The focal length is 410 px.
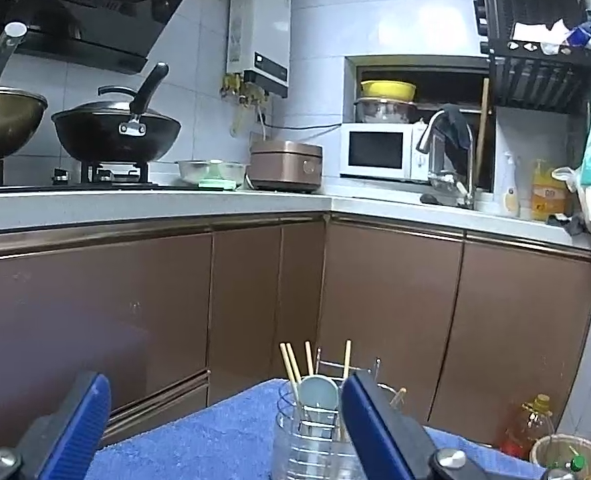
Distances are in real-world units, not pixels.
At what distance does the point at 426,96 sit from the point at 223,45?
97.5cm

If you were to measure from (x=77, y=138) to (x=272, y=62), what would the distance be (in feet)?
3.762

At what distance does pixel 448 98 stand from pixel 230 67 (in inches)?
40.32

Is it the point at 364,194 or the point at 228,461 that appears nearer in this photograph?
the point at 228,461

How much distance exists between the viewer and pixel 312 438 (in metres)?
0.430

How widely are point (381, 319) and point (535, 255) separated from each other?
542mm

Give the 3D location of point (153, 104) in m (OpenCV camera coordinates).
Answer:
(-0.491, -0.493, 1.350)

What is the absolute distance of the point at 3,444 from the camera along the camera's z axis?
16.68 inches

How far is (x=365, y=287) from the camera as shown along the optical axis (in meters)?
1.322

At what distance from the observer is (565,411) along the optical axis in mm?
1008

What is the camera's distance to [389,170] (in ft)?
5.818

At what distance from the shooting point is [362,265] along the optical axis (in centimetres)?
132.2

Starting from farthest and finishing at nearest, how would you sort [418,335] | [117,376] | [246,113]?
1. [246,113]
2. [418,335]
3. [117,376]

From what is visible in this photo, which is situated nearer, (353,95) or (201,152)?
(201,152)

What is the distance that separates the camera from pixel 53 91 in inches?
38.73

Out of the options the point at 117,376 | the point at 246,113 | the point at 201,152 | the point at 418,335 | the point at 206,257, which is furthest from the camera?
the point at 246,113

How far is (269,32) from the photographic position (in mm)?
1684

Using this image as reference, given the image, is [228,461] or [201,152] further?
[201,152]

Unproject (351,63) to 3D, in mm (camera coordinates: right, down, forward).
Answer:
(303, -868, 1897)

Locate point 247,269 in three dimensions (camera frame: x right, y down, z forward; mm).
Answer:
(-112, 70, 959)

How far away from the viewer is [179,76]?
1.448m

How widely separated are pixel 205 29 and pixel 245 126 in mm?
502

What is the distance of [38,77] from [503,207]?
1.722 metres
